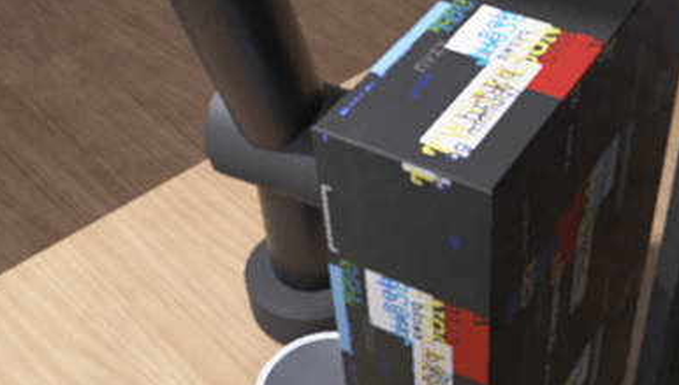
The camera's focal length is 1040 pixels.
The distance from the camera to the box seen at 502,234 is 31 cm.
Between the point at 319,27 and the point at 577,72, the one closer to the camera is the point at 577,72.
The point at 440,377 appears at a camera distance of 36 cm.
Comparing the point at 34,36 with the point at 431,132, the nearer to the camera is the point at 431,132.
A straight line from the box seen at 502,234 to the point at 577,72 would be 6 cm long.
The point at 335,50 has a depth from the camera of 246 cm.
